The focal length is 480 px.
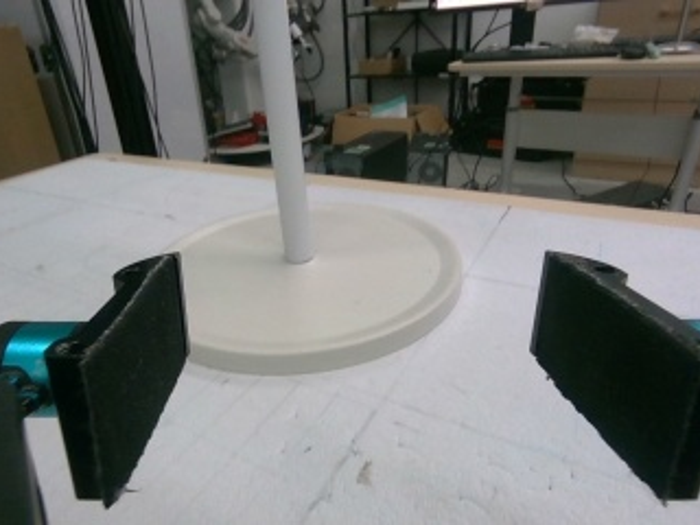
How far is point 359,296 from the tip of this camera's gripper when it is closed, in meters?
0.159

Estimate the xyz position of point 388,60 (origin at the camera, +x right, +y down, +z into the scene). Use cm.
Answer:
(23.1, -126.0, 297.7)

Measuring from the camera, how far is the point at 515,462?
0.182 meters

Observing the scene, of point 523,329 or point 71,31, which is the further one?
point 71,31

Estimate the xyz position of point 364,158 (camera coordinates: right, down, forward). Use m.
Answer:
(0.045, -0.364, 1.672)

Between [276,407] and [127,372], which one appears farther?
[276,407]

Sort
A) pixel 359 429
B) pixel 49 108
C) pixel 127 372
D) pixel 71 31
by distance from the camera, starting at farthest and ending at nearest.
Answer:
1. pixel 49 108
2. pixel 71 31
3. pixel 359 429
4. pixel 127 372

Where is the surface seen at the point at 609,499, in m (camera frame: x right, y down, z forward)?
(0.087, 0.081, 0.168)

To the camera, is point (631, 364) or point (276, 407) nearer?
point (631, 364)

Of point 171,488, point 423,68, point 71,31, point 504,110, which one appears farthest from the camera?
point 423,68

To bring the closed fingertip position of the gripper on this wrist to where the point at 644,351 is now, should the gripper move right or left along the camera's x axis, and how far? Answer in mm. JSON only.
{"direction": "right", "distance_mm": 46}

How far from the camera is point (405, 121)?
8.126 ft

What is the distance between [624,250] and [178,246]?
1.015 ft

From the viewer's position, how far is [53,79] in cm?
189.9

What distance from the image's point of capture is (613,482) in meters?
0.174

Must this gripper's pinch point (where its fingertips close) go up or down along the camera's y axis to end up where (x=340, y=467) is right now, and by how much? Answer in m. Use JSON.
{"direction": "down", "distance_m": 0.072}

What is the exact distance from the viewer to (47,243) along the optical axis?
1.274ft

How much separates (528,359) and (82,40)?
1632mm

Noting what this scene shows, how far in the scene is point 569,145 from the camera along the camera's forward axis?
68.06 inches

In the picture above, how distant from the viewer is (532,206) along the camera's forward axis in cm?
41.0

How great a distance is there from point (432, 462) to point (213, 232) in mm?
248

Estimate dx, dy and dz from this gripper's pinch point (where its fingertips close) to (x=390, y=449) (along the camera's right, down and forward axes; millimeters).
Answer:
(16, 67, 76)

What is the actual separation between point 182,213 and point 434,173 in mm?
1452

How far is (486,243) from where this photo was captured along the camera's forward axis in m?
0.349

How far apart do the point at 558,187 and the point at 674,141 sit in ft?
2.240

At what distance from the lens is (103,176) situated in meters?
0.573

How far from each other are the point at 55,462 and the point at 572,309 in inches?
7.86
